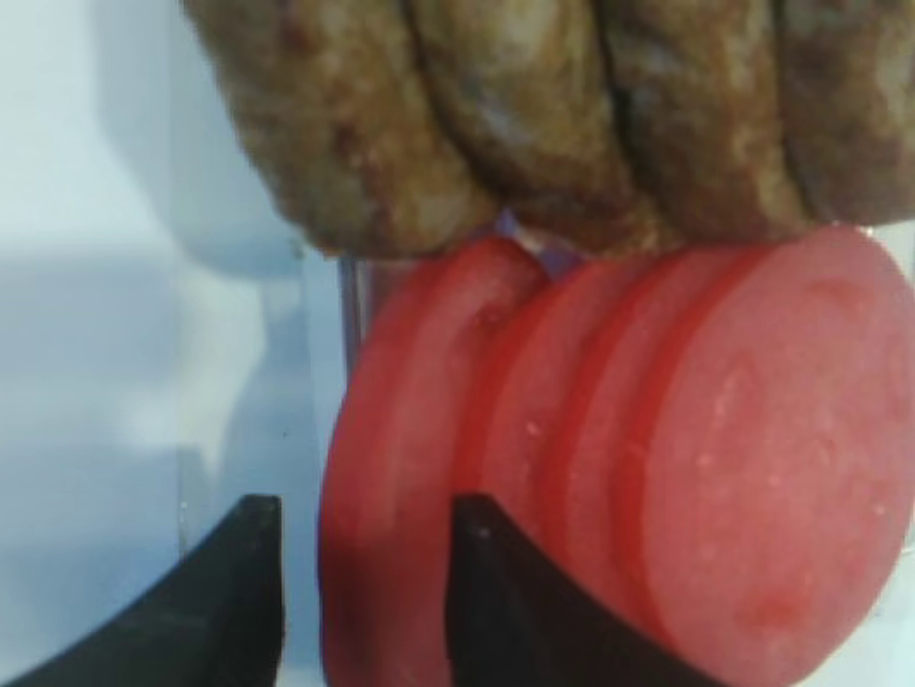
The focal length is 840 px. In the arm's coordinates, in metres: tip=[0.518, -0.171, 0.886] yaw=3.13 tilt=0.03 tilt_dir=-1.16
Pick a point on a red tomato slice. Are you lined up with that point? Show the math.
Red tomato slice: pixel (390, 462)
Spot straight below the gripper: (367, 557)
Offset right in the picture ≈ 0.003 m
Offset up in the picture ≈ 0.018 m
Picture right, in the arm's axes = (cos(yaw), sin(yaw)) = (cos(3.13), sin(3.13)) = (-1.000, 0.012)
Picture up, in the arm's axes = (-sin(yaw), cos(yaw)) = (-0.012, -1.000)
Move = offset right × picture right + offset up × picture up = 0.003 × (-1.000, 0.012) + 0.018 × (-0.012, -1.000) = (-0.003, -0.018) m
Goal = tip + move = (0.518, -0.171) + (-0.003, -0.018) = (0.515, -0.189) m
Length of the move = √((-0.003)² + (-0.018)²) = 0.018 m
Lined up (within 0.02 m)? 0.018 < 0.02, so yes
